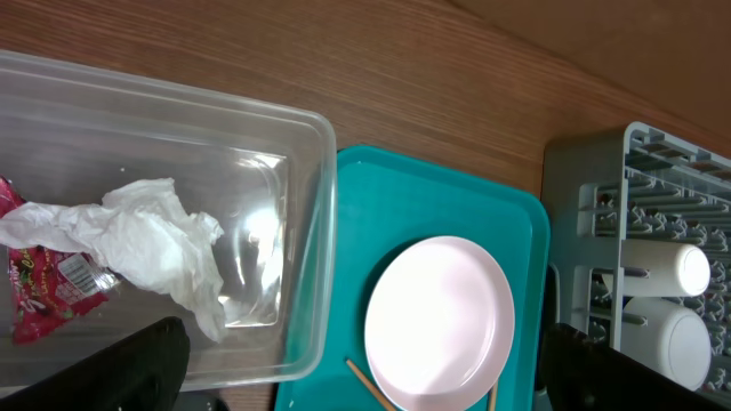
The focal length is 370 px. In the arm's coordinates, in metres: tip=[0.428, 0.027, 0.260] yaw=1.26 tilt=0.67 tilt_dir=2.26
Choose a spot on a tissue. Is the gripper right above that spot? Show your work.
Tissue: pixel (138, 233)
Going straight down, the gripper lands at: (250, 267)
Error right in the picture ~ -0.082 m
Error up in the picture ~ 0.028 m
Picture right, in the arm's axes = (cos(yaw), sin(yaw)) = (cos(1.26), sin(1.26)) = (0.306, 0.952)
Picture up, in the arm's axes = (-sin(yaw), cos(yaw)) = (-0.952, 0.306)
Move = error right * picture right + error up * picture up = -0.082 * (0.306, 0.952) + 0.028 * (-0.952, 0.306) = (-0.052, -0.069) m
Goal = tip + move = (0.428, 0.027) + (-0.052, -0.069) = (0.376, -0.042) m
Distance to move = sqrt((-0.052)**2 + (-0.069)**2) = 0.086 m
Lined up (within 0.02 m)? 0.086 >= 0.02, so no
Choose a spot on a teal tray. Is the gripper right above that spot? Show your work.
Teal tray: pixel (409, 200)
Going straight down, the gripper lands at: (250, 267)
Error right in the picture ~ 0.164 m
Error up in the picture ~ 0.071 m
Picture right, in the arm's axes = (cos(yaw), sin(yaw)) = (cos(1.26), sin(1.26)) = (0.306, 0.952)
Picture up, in the arm's axes = (-sin(yaw), cos(yaw)) = (-0.952, 0.306)
Move = error right * picture right + error up * picture up = 0.164 * (0.306, 0.952) + 0.071 * (-0.952, 0.306) = (-0.017, 0.178) m
Goal = tip + move = (0.428, 0.027) + (-0.017, 0.178) = (0.411, 0.205) m
Distance to move = sqrt((-0.017)**2 + 0.178**2) = 0.179 m
Lined up (within 0.02 m)? 0.179 >= 0.02, so no
